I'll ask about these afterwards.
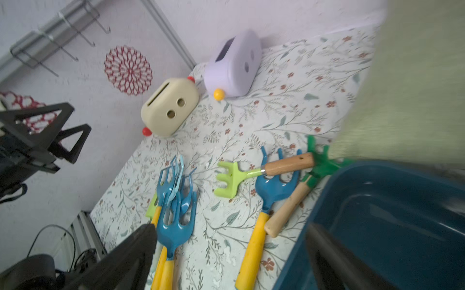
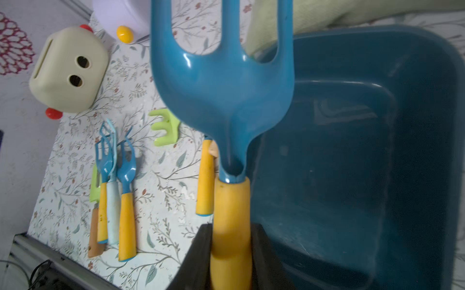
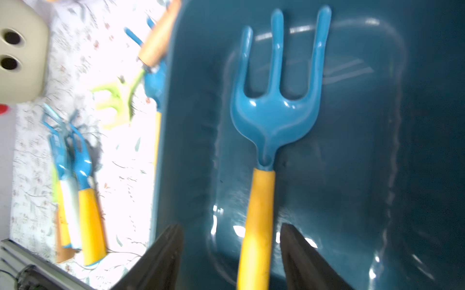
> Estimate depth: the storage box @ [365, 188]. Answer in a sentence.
That's 11.3 cm.
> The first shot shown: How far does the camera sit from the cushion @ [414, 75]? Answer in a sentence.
It's about 16.7 cm away.
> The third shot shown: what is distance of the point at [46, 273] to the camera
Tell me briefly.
32.0 cm, roughly.
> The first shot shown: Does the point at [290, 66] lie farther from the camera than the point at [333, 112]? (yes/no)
Yes.
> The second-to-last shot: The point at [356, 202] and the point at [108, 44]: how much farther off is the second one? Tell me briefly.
32.2 cm, approximately.
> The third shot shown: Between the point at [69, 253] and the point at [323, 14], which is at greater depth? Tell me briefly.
Looks like the point at [69, 253].
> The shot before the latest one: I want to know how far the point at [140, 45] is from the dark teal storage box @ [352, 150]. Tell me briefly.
About 49.6 cm apart.
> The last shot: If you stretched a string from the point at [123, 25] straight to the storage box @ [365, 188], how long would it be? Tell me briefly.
36.3 cm
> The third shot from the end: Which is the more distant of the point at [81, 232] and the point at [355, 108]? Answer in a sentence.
The point at [81, 232] sits farther back.
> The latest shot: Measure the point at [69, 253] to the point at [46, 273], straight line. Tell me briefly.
approx 13.0 cm
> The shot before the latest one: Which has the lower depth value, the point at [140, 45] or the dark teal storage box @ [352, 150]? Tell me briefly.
Going with the dark teal storage box @ [352, 150].
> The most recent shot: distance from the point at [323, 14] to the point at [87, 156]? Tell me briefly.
roughly 34.2 cm
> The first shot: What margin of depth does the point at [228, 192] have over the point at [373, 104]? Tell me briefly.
Approximately 13.5 cm.
